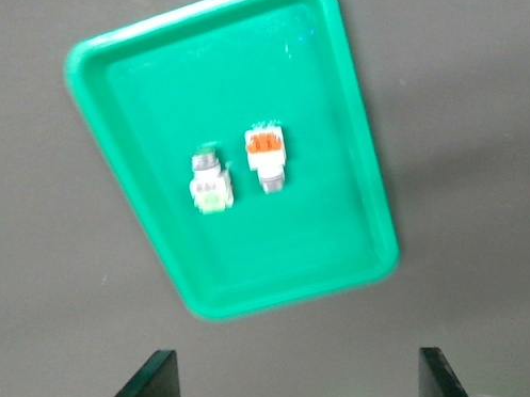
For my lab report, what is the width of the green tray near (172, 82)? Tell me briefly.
Around 26.1 cm across.
